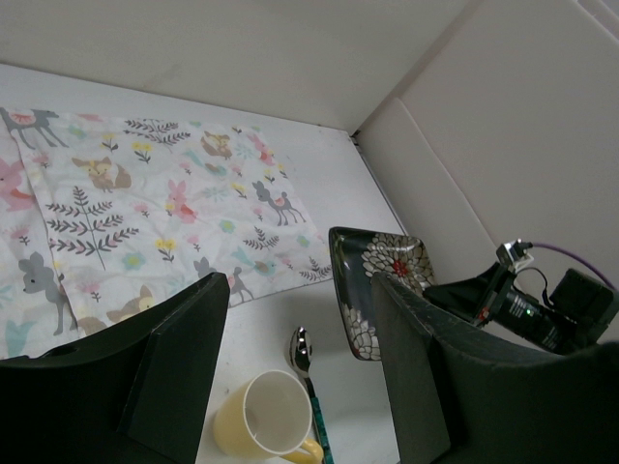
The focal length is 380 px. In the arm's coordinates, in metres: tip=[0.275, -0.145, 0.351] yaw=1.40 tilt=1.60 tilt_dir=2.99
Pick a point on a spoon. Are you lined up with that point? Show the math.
Spoon: at (300, 343)
Where the gripper would land if lowered vertically: (109, 444)
Error right in the picture ≈ 0.200 m
Error up in the picture ≈ 0.149 m
Picture right, in the arm's axes = (cos(yaw), sin(yaw)) = (cos(1.40), sin(1.40)) = (0.170, 0.985)
Picture up, in the arm's axes = (-sin(yaw), cos(yaw)) = (-0.985, 0.170)
Move = error right * picture right + error up * picture up = 0.200 * (0.170, 0.985) + 0.149 * (-0.985, 0.170) = (-0.113, 0.222) m
Goal = tip + move = (0.275, -0.145) + (-0.113, 0.222) = (0.162, 0.077) m
Distance to move = sqrt((-0.113)^2 + 0.222^2) = 0.249 m
Lined up (within 0.02 m)? 0.249 >= 0.02, so no
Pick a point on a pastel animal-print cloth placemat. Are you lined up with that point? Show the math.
Pastel animal-print cloth placemat: at (149, 205)
Where the gripper would land if lowered vertically: (109, 444)
Error right in the picture ≈ -0.047 m (measured parallel to the ground, though from here the point appears right of the landing spot)
Error up in the picture ≈ 0.293 m
Picture right, in the arm's axes = (cos(yaw), sin(yaw)) = (cos(1.40), sin(1.40)) = (0.170, 0.985)
Picture up, in the arm's axes = (-sin(yaw), cos(yaw)) = (-0.985, 0.170)
Move = error right * picture right + error up * picture up = -0.047 * (0.170, 0.985) + 0.293 * (-0.985, 0.170) = (-0.297, 0.004) m
Goal = tip + move = (0.275, -0.145) + (-0.297, 0.004) = (-0.022, -0.141) m
Distance to move = sqrt((-0.297)^2 + 0.004^2) = 0.297 m
Lined up (within 0.02 m)? 0.297 >= 0.02, so no
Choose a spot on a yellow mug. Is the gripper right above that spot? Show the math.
Yellow mug: at (263, 422)
Where the gripper would land if lowered vertically: (109, 444)
Error right in the picture ≈ 0.154 m
Error up in the picture ≈ 0.039 m
Picture right, in the arm's axes = (cos(yaw), sin(yaw)) = (cos(1.40), sin(1.40)) = (0.170, 0.985)
Picture up, in the arm's axes = (-sin(yaw), cos(yaw)) = (-0.985, 0.170)
Move = error right * picture right + error up * picture up = 0.154 * (0.170, 0.985) + 0.039 * (-0.985, 0.170) = (-0.012, 0.158) m
Goal = tip + move = (0.275, -0.145) + (-0.012, 0.158) = (0.263, 0.013) m
Distance to move = sqrt((-0.012)^2 + 0.158^2) = 0.158 m
Lined up (within 0.02 m)? 0.158 >= 0.02, so no
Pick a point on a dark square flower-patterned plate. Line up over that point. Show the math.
Dark square flower-patterned plate: at (362, 253)
Where the gripper would land if lowered vertically: (109, 444)
Error right in the picture ≈ 0.247 m
Error up in the picture ≈ 0.269 m
Picture right, in the arm's axes = (cos(yaw), sin(yaw)) = (cos(1.40), sin(1.40)) = (0.170, 0.985)
Picture up, in the arm's axes = (-sin(yaw), cos(yaw)) = (-0.985, 0.170)
Move = error right * picture right + error up * picture up = 0.247 * (0.170, 0.985) + 0.269 * (-0.985, 0.170) = (-0.223, 0.289) m
Goal = tip + move = (0.275, -0.145) + (-0.223, 0.289) = (0.052, 0.144) m
Distance to move = sqrt((-0.223)^2 + 0.289^2) = 0.365 m
Already lined up (within 0.02 m)? 0.365 >= 0.02, so no
